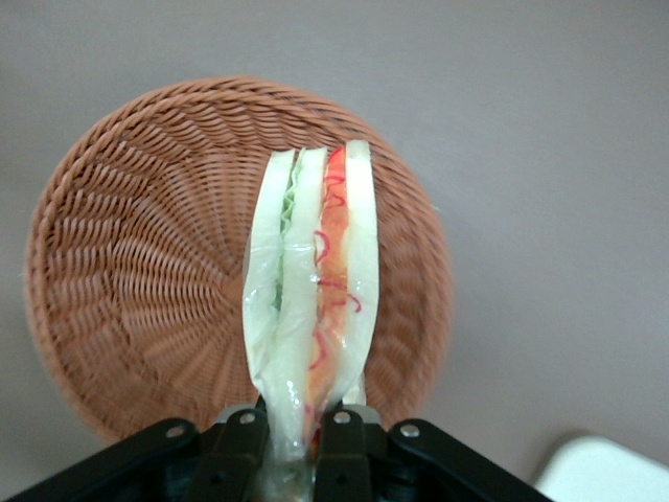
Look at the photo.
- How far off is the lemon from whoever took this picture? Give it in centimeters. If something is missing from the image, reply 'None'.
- None
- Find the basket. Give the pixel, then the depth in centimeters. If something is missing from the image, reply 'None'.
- 136,283, 31.7 centimeters
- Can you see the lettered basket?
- no
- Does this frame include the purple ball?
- no
